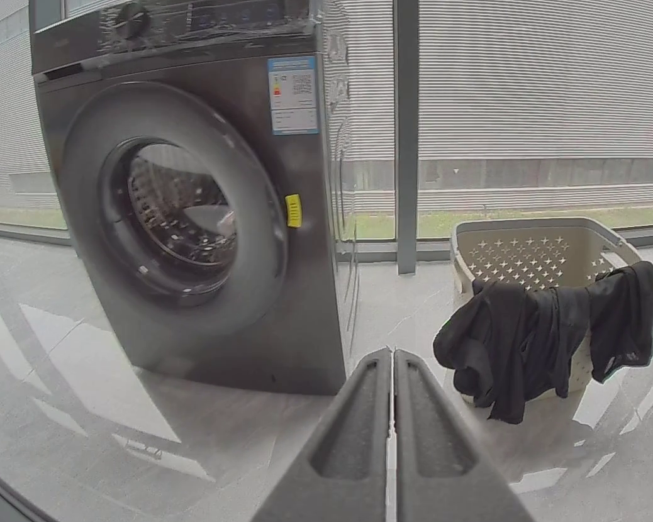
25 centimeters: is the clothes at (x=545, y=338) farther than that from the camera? yes
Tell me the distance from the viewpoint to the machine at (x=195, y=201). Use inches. 25 inches
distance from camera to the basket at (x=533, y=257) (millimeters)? 701 millimeters
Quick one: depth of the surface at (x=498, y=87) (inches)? 35 inches
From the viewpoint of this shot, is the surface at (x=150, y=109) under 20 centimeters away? no
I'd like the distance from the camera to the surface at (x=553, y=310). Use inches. 18 inches
